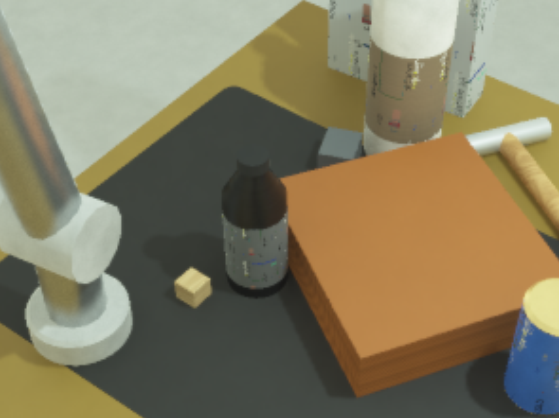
[request] Report the depth value at the block at 340,146. (Unit: cm) No need to be exact.
[reply] approximately 116 cm
[request] Give me the range from the camera to the point at 122,324. (Unit: cm) No need to be exact.
[reply] approximately 98 cm
[request] By what amount is the point at 10,4 deeper than the point at 315,345 in cm? No need to be exact.
[reply] approximately 182 cm
[request] Give me the depth of the bottle at 412,31. (Unit: cm) No need to be exact.
[reply] approximately 104 cm
[request] In this image, which is closer: the point at 501,91 or the point at 504,210?
[reply] the point at 504,210
